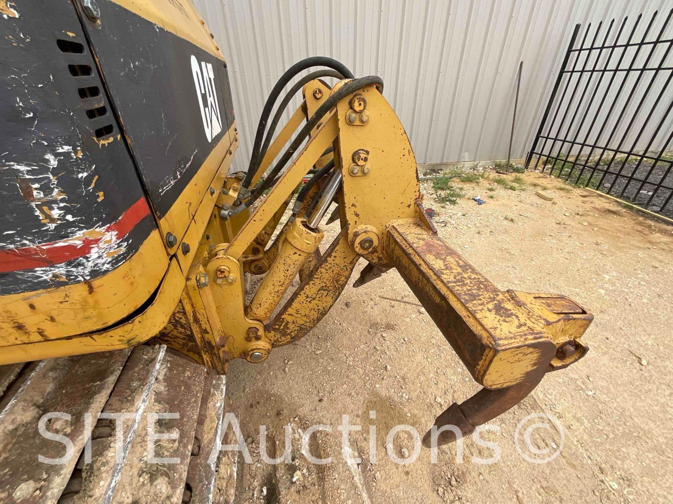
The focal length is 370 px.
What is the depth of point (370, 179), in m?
1.342
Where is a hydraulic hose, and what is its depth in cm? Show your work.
Pixel: (308, 127)
Opposite edges: (231, 214), (369, 75)
Size in the image = √((369 − 231)² + (214 − 75)²) = 196 px
True size ≈ 68.5 cm
Distance from the camera = focal length × true size ÷ size in the image = 370 × 68.5 ÷ 196 = 129.3 cm
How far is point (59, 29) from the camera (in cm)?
73.0
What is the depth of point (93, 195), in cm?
79.4
